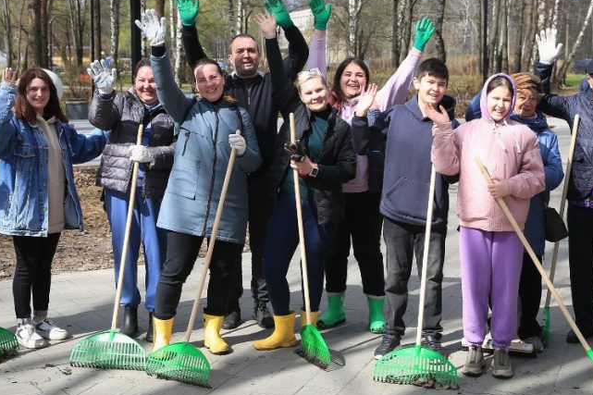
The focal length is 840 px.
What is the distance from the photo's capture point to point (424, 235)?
5002 mm

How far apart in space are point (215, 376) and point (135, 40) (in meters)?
5.76

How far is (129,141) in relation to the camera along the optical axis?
5392mm

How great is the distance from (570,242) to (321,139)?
172 cm

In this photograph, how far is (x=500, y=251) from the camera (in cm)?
469

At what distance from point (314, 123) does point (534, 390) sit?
6.57 ft

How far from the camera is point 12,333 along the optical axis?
17.2 ft

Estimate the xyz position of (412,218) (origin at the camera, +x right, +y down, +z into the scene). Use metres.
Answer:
(0.68, 0.12, 4.91)

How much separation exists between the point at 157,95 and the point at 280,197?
3.19ft

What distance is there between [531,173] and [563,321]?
175cm

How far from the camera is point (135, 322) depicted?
18.4 ft

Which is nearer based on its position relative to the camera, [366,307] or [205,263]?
[205,263]

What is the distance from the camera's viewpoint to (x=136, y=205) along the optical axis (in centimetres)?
544

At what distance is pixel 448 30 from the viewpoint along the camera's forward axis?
60.9 m

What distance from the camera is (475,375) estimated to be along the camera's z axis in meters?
4.81

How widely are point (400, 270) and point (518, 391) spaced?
0.96m

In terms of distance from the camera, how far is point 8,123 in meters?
5.08

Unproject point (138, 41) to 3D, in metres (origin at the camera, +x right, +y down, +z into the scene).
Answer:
(-1.84, -1.83, 9.87)

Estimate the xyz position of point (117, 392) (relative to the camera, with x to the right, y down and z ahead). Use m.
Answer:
(-0.96, 1.05, 4.63)

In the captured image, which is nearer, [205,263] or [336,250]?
[205,263]

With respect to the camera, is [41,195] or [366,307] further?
[366,307]
